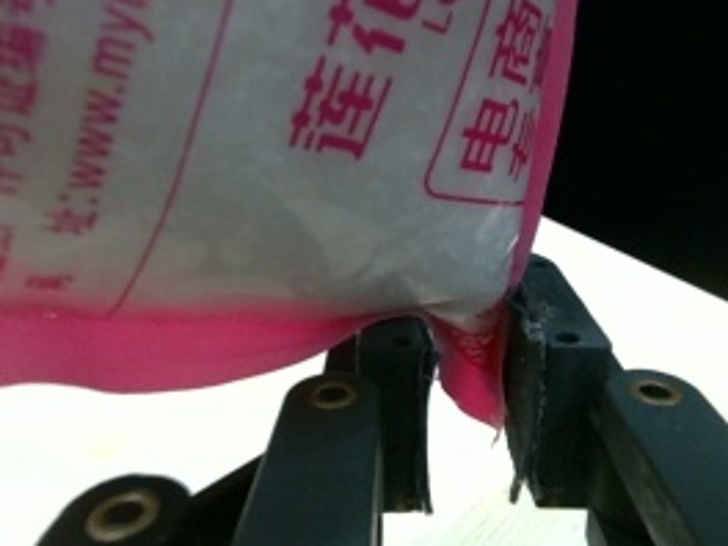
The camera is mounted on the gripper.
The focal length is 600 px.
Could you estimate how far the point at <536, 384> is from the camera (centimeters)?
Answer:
7.7 centimeters
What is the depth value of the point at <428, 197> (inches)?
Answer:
2.9 inches
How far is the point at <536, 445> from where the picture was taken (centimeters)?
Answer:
7.9 centimeters
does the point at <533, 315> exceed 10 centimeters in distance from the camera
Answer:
no
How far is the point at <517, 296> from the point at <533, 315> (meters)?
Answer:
0.008 meters
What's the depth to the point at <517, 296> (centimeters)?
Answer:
9.0 centimeters
